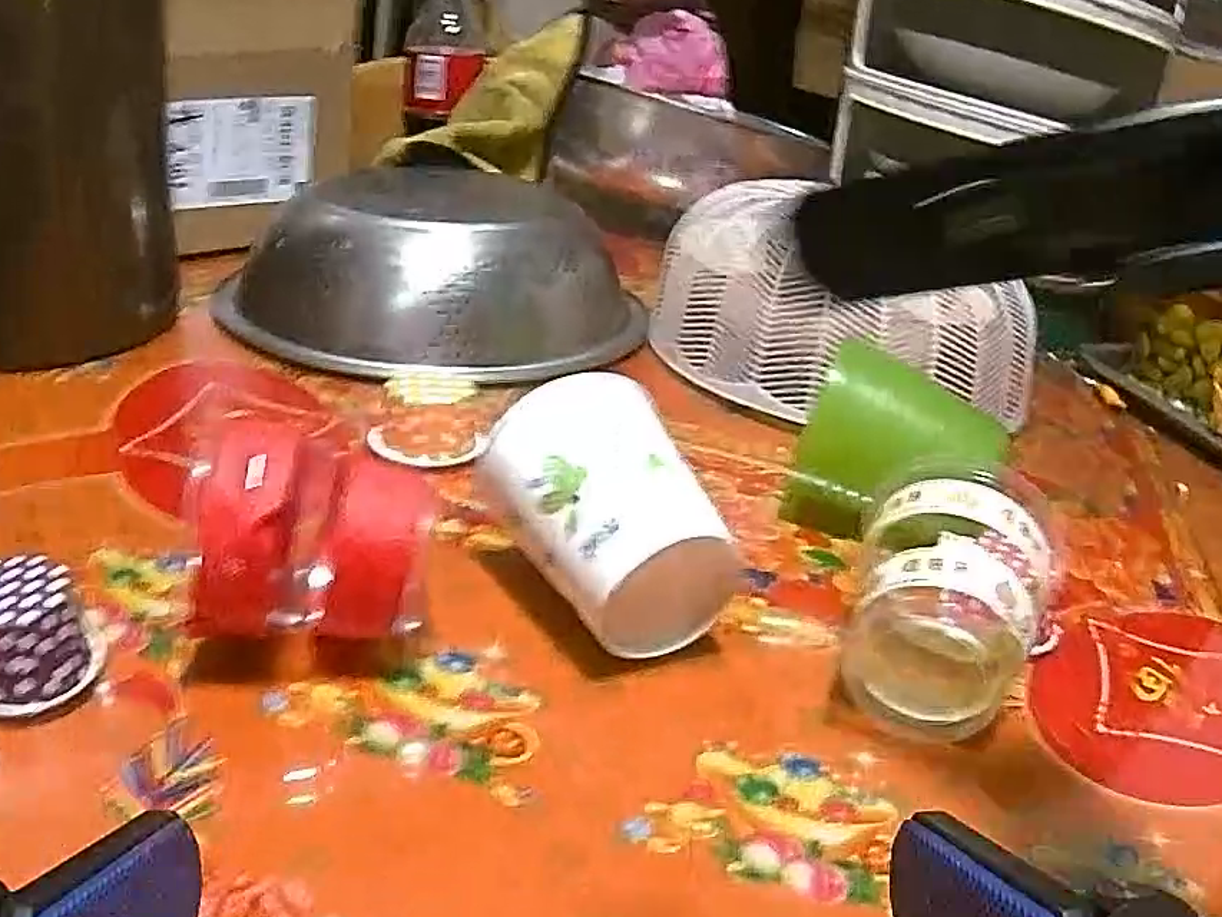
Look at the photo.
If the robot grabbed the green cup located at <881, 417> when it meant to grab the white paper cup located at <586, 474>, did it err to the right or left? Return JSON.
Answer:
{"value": "right"}
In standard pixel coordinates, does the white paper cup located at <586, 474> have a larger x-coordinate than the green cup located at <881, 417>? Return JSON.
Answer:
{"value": "no"}
